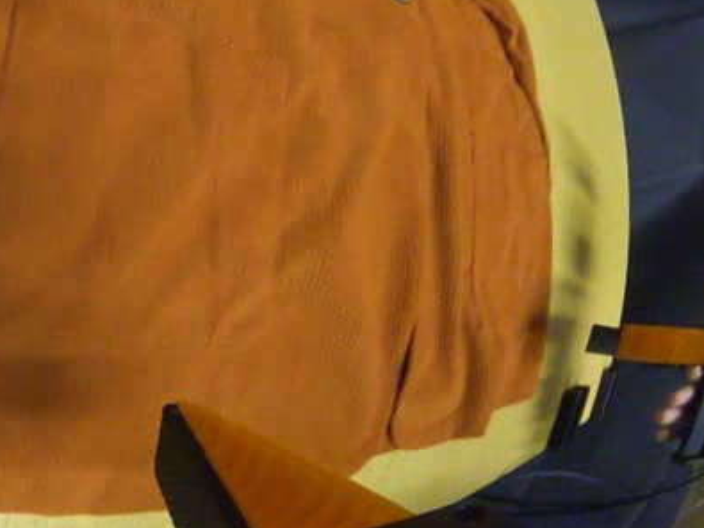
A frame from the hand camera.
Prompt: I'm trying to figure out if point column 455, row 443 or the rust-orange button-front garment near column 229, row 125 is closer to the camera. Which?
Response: the rust-orange button-front garment near column 229, row 125

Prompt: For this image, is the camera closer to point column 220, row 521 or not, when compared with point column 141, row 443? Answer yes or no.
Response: yes

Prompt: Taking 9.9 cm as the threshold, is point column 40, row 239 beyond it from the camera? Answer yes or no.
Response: yes

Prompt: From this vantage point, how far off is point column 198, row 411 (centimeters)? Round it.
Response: approx. 14 cm

